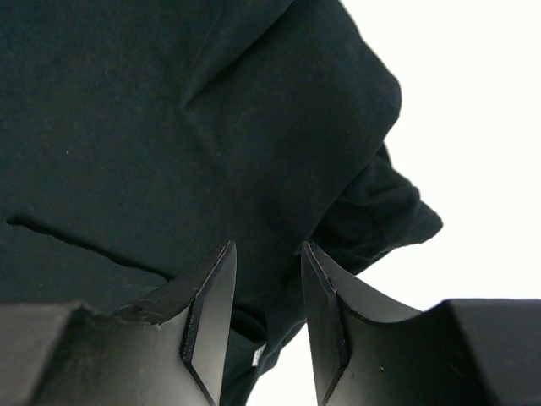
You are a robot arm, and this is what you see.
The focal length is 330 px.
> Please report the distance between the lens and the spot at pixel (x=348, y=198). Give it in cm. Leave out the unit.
18.2
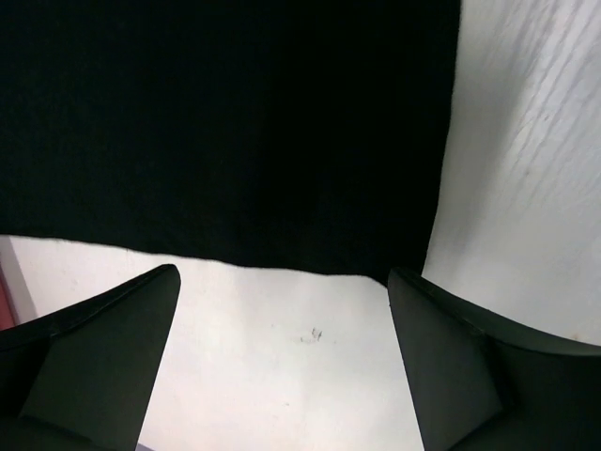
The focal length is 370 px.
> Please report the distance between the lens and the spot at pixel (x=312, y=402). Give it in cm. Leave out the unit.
25.4
